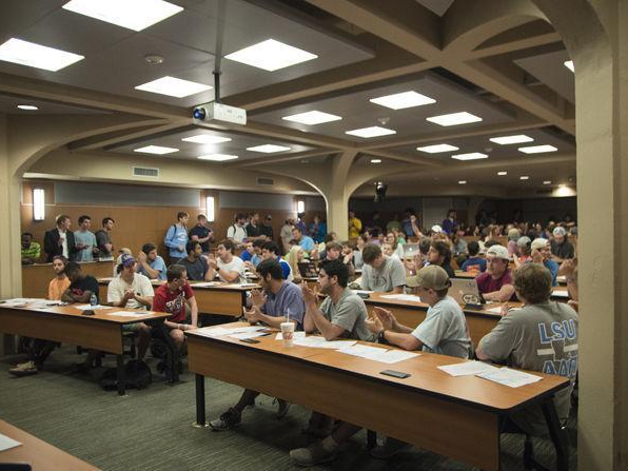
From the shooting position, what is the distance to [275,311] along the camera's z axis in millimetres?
4264

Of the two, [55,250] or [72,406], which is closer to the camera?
[72,406]

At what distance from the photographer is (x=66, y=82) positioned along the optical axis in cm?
522

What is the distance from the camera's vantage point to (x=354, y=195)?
19.6 metres

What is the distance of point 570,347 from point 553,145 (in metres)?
8.25

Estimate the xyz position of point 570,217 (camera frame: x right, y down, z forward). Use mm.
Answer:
(10952, -765, 21278)

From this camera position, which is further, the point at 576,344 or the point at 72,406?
the point at 72,406

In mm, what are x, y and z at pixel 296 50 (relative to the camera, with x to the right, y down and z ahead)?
(-154, -1638, 4353)

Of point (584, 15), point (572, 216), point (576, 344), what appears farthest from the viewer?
point (572, 216)

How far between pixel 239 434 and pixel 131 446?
808 mm

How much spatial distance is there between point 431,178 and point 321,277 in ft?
43.0

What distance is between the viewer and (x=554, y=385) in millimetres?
2502

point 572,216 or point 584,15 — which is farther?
point 572,216

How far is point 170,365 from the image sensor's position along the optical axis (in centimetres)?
520

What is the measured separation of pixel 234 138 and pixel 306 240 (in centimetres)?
288

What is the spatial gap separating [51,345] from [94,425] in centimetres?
230

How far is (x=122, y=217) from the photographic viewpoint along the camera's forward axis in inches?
455

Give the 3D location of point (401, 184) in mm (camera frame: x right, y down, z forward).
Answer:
(3258, -1875, 18348)

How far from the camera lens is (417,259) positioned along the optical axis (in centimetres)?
678

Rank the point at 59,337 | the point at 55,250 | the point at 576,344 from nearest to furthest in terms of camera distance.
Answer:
1. the point at 576,344
2. the point at 59,337
3. the point at 55,250

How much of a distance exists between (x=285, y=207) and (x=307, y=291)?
42.0 ft

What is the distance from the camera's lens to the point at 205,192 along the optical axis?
43.8 ft

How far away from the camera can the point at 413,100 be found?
20.3 feet
